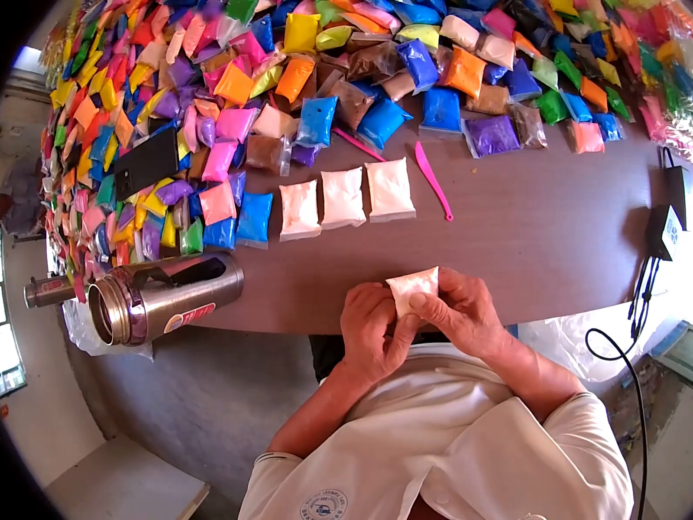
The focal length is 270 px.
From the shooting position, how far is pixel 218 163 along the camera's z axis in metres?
0.322

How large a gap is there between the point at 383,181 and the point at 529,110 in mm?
230

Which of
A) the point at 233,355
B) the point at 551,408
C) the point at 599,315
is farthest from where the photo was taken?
the point at 233,355

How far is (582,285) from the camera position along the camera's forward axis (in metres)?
0.272

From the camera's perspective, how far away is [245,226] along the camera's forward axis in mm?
340

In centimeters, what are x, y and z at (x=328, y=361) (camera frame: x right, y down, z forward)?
(-3.2, 16.8, 42.1)

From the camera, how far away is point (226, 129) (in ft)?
1.042

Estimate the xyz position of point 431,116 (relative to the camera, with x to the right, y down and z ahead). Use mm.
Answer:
(102, -179, 283)

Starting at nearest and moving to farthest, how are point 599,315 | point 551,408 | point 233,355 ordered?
point 551,408 → point 599,315 → point 233,355

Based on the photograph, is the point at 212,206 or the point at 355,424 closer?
the point at 355,424

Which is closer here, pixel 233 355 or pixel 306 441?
pixel 306 441

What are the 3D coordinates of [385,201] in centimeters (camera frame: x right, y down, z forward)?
(4.5, -6.9, 30.4)

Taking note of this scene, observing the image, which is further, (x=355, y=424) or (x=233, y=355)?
(x=233, y=355)

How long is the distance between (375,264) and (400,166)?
0.402ft

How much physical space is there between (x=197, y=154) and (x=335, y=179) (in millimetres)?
229

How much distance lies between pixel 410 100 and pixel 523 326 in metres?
0.536

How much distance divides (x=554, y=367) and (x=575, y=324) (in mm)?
370

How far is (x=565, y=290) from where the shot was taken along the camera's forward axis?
27.9cm

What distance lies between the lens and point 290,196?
327 mm

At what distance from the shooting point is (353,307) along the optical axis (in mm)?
308

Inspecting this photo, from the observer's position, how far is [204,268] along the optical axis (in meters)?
0.279

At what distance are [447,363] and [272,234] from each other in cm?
30.1

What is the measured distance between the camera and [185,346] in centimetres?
128.7
